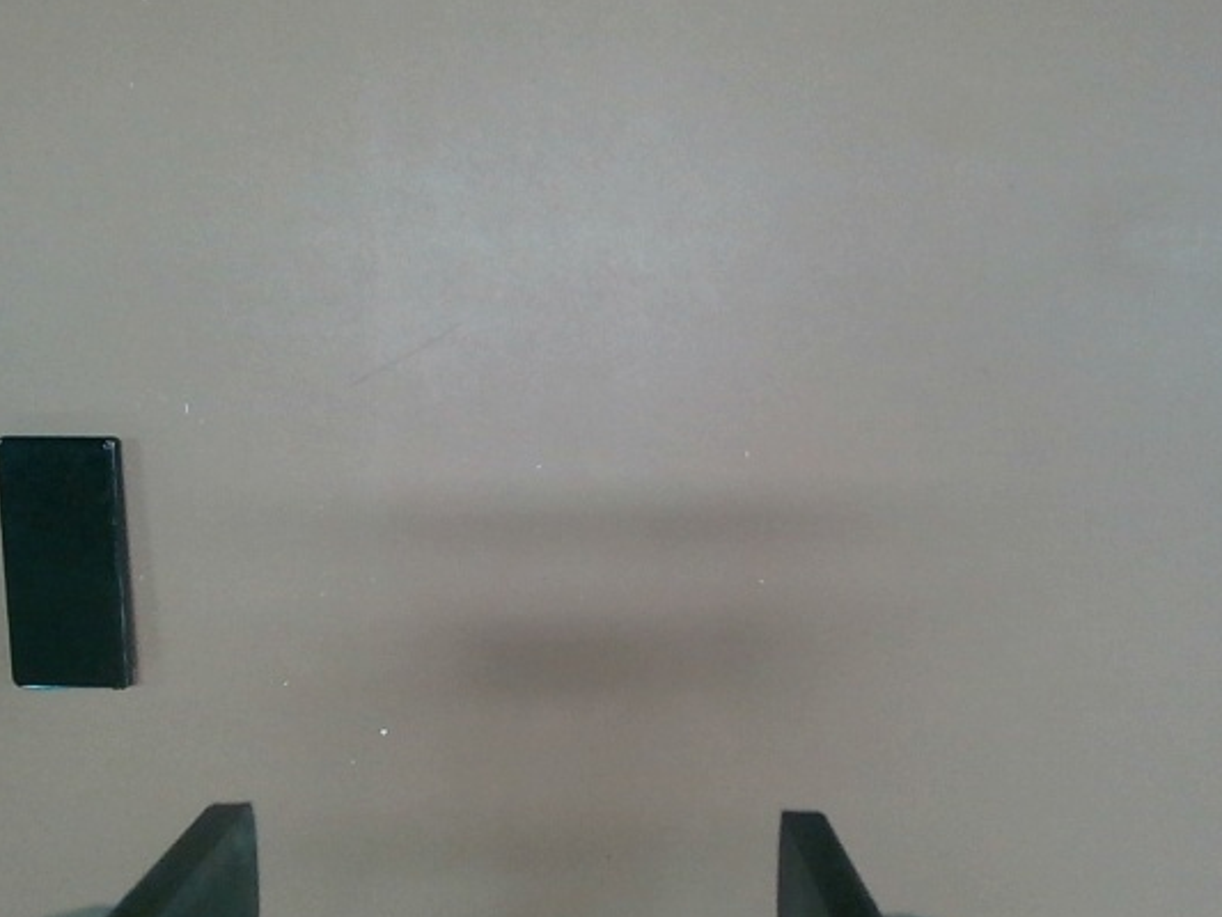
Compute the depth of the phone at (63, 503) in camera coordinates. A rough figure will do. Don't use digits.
five hundred thirty-five millimetres
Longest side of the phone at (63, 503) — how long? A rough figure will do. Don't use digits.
one hundred fifty-six millimetres
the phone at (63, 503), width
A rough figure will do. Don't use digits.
seventy-six millimetres
